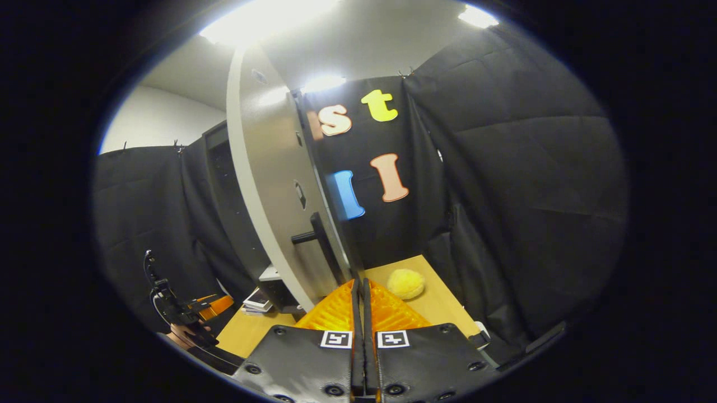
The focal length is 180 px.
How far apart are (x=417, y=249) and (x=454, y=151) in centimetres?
73.8

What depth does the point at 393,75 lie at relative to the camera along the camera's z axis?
106.2cm

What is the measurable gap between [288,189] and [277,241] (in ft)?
0.278

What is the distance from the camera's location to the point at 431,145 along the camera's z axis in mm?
1044

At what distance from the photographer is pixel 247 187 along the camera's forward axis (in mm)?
106

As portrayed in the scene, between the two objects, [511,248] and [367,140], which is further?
[367,140]

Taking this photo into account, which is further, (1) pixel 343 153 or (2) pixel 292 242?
(1) pixel 343 153

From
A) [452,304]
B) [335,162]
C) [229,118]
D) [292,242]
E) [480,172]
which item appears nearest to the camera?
[229,118]

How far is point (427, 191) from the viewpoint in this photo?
1076 mm

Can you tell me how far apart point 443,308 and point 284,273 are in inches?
26.97

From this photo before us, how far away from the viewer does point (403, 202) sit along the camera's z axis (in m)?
1.097

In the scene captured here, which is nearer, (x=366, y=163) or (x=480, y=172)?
(x=480, y=172)

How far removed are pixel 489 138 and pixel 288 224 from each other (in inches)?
34.28

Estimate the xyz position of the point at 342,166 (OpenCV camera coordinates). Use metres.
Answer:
(-0.106, -0.258, 1.023)

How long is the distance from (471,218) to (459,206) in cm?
12.8

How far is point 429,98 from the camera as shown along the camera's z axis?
89.1 centimetres

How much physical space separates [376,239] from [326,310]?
1.014 meters

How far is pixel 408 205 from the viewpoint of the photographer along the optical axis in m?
1.101

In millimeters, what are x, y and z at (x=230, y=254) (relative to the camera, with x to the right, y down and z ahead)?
(-812, 351, 867)

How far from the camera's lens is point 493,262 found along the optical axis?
0.732m

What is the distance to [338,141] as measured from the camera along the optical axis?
1.007m

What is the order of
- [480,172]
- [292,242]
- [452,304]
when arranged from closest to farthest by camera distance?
[292,242]
[452,304]
[480,172]

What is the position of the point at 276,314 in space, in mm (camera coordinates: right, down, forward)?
(-395, 586, 632)
